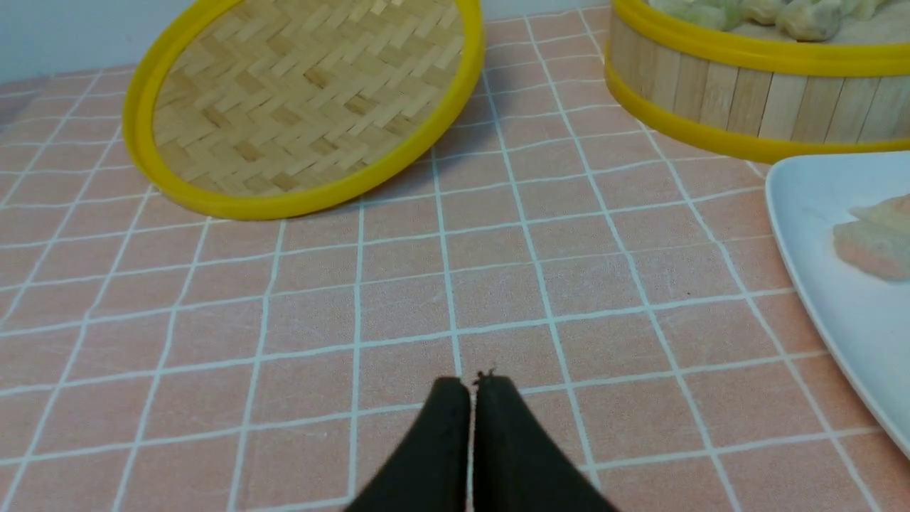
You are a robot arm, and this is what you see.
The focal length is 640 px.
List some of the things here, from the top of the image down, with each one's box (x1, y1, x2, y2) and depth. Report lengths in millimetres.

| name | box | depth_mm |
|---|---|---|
| yellow bamboo steamer basket | [124, 0, 484, 220] | 457 |
| yellow bamboo steamer basket | [605, 0, 910, 163] | 373 |
| white plate | [766, 152, 910, 457] | 287 |
| pale dumpling | [833, 195, 910, 281] | 305 |

